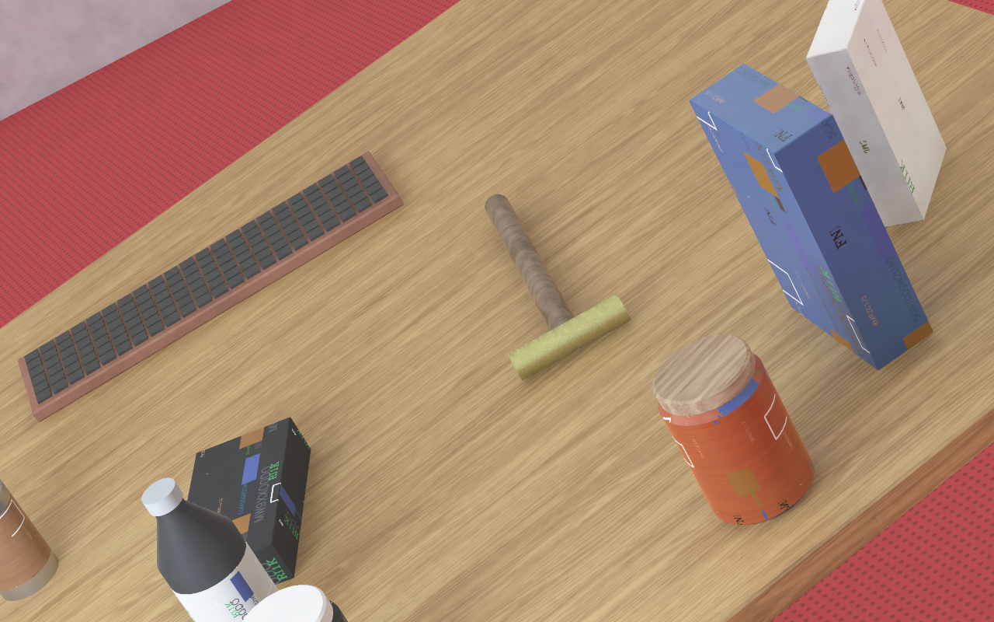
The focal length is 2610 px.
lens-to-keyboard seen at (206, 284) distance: 2.70 m
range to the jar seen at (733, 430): 1.94 m
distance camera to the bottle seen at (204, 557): 2.04 m
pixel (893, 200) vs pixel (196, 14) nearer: Pixel (893, 200)
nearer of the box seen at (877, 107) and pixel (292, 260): The box seen at (877, 107)
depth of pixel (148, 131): 5.45 m
